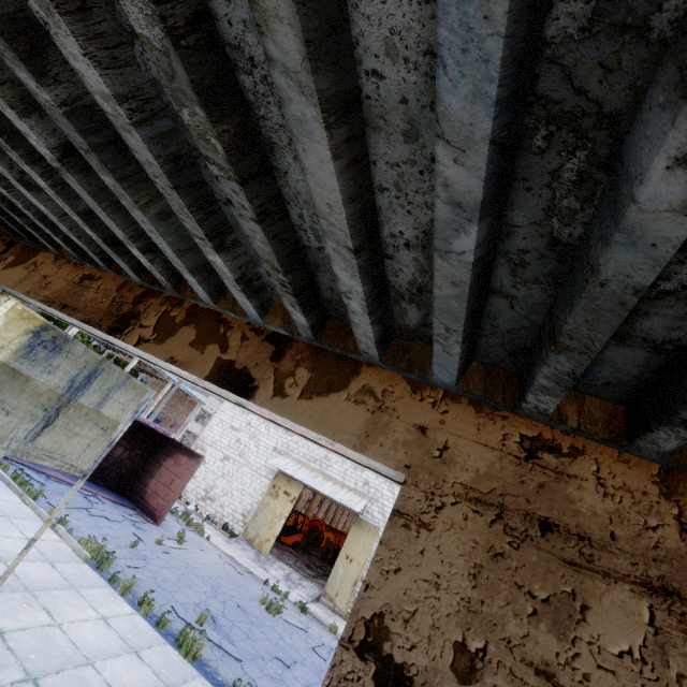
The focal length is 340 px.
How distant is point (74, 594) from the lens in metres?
6.96

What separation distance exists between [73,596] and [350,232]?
9.45 meters

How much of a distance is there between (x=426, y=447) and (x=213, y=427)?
24.5 m

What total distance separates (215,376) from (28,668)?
5868mm

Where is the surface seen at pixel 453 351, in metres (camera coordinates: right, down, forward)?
(0.59, 0.04, 1.84)

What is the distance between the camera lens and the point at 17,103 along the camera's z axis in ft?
6.41

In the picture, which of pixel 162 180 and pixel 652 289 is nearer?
pixel 652 289

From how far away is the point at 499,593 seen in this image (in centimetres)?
165

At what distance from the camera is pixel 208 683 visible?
6.62m

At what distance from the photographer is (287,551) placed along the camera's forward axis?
906 inches

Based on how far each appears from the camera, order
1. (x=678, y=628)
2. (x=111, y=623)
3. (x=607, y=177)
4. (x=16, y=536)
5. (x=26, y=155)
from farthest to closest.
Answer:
(x=16, y=536), (x=111, y=623), (x=26, y=155), (x=678, y=628), (x=607, y=177)

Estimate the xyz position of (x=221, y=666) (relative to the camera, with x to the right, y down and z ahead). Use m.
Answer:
(-2.62, 6.93, 7.38)

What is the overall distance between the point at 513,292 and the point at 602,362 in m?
0.57

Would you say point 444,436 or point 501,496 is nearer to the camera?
point 501,496

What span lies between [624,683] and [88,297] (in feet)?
15.8

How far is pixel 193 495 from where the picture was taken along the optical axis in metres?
21.7

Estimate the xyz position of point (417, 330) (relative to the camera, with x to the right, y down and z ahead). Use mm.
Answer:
(459, -84, 2143)

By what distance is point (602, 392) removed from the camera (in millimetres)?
1800

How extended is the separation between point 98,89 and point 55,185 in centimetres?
162

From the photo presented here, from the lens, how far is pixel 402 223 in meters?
1.52

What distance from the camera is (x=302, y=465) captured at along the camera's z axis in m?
21.0

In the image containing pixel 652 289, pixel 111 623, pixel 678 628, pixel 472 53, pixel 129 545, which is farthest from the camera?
pixel 129 545

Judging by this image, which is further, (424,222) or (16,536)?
(16,536)
